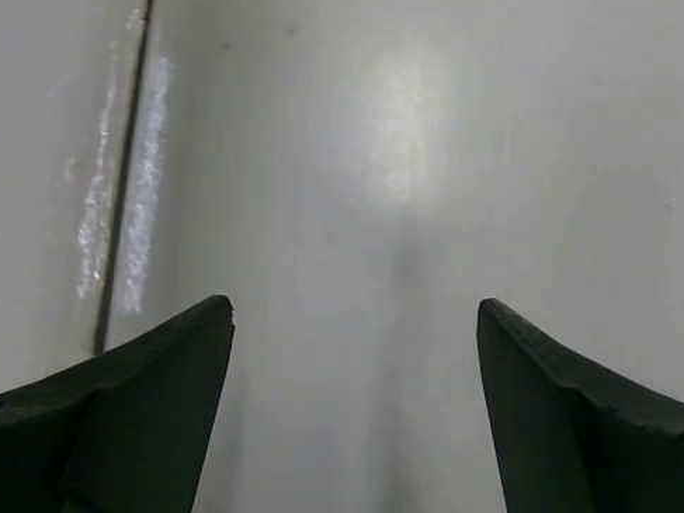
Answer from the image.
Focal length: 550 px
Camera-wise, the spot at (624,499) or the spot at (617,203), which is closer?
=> The spot at (624,499) is nearer.
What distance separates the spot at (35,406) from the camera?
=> Looks like 7.8 centimeters.
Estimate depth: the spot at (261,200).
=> Looks like 30.9 centimeters.
